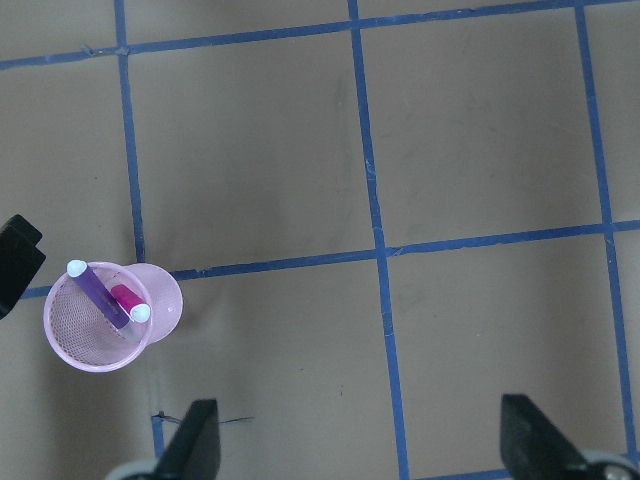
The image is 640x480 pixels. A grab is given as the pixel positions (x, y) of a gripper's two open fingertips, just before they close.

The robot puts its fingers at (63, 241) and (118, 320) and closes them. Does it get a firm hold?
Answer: Yes

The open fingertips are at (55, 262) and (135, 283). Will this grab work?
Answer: No

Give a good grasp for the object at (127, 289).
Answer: [[91, 380], [156, 290]]

